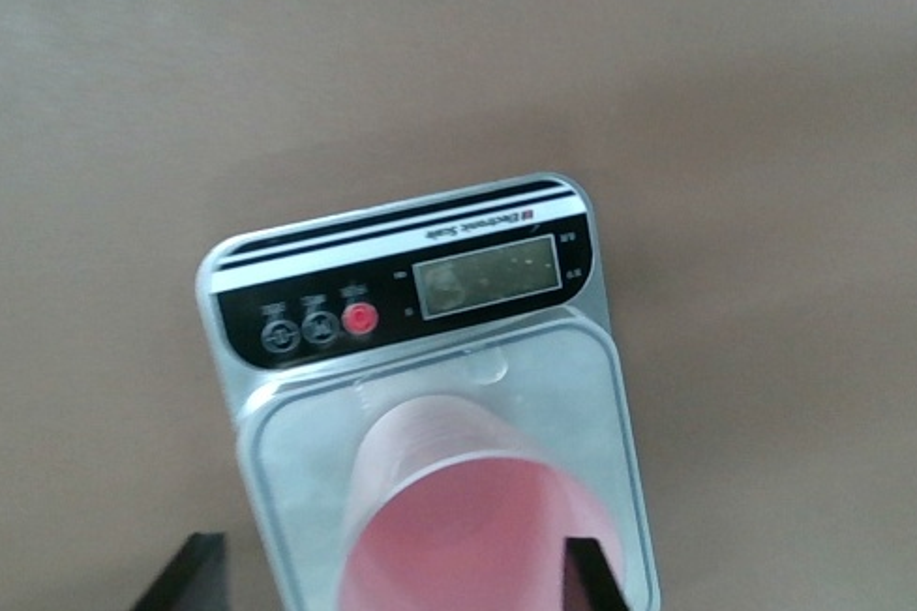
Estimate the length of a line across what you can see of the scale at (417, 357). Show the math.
True span: about 14.6 cm
Edge pixels: (254, 505), (631, 426)
Span in pixels = sqrt((631 - 254)^2 + (505 - 426)^2) = 385 px
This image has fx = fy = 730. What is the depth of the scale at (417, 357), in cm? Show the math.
Depth = focal length * true span / span in pixels = 730 * 14.6 / 385 = 27.7 cm
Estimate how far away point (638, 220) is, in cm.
30.7
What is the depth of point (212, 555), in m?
0.146
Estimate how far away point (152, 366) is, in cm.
27.8
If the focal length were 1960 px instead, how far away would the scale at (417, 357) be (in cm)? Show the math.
Depth = focal length * true span / span in pixels = 1960 * 14.6 / 385 = 74.3 cm
